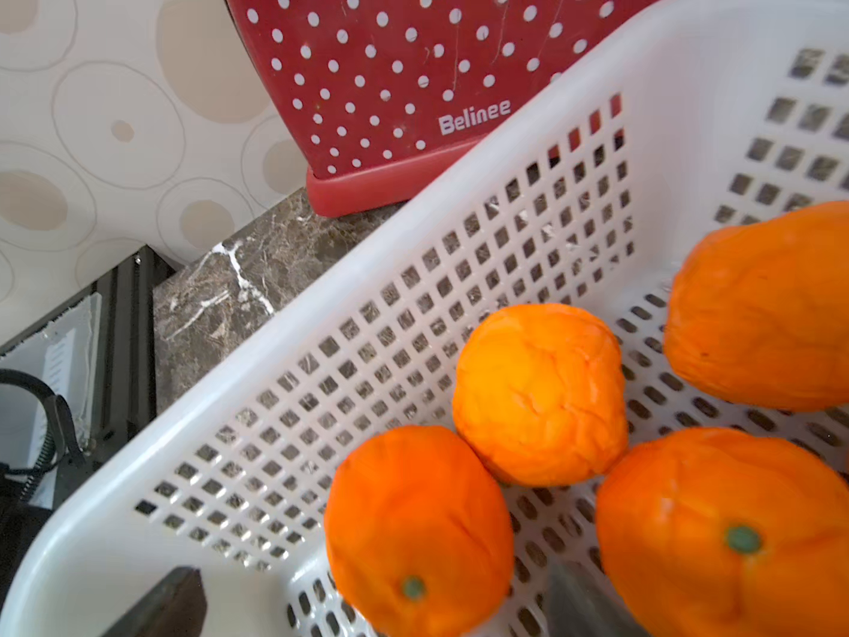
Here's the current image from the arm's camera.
[request] How wide does the loose orange near column 415, row 536 measure?
[reply] 0.063 m.
[request] How far into the scene is the white basket near column 233, row 373, counting from the camera?
[reply] 0.146 m.
